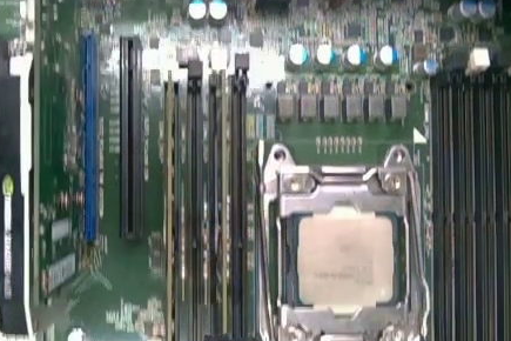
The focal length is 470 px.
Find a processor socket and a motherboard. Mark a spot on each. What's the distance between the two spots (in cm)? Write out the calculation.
Processor socket: at (341, 259), depth ≈ 20.8 cm
Motherboard: at (122, 338), depth ≈ 21.2 cm
Offset in the image plane ≈ 10.5 cm
Depth offset = 21.2 - 20.8 = 0.4 cm
Straight-line distance = sqrt(offset in the image plane^2 + depth offset^2) = sqrt(10.5^2 + 0.4^2) = 10.5 cm
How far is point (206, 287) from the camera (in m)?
0.211
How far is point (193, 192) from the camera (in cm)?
21.2
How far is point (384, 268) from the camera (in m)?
0.208
